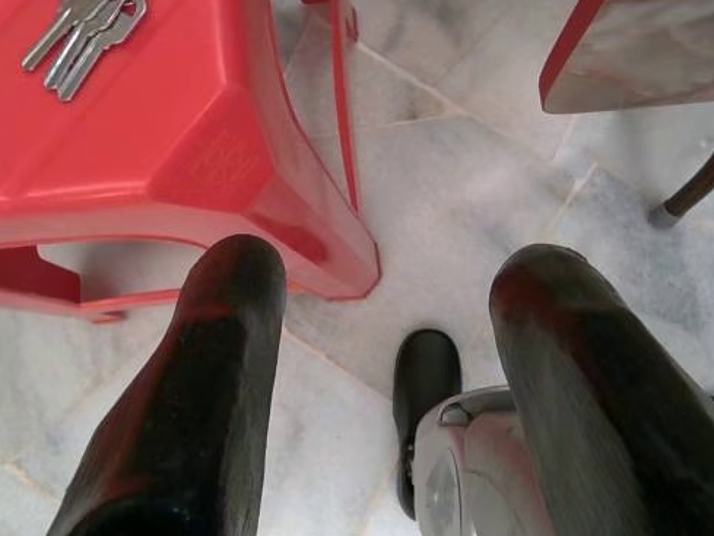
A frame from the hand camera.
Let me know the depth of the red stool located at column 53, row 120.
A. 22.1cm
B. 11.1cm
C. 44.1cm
A
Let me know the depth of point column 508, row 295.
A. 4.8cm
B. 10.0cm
B
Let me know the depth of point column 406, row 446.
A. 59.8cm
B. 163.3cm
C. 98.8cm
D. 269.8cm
A
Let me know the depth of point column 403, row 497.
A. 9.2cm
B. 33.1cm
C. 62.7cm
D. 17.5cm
C
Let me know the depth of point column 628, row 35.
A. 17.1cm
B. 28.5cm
B
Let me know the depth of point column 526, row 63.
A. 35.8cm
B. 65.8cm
B
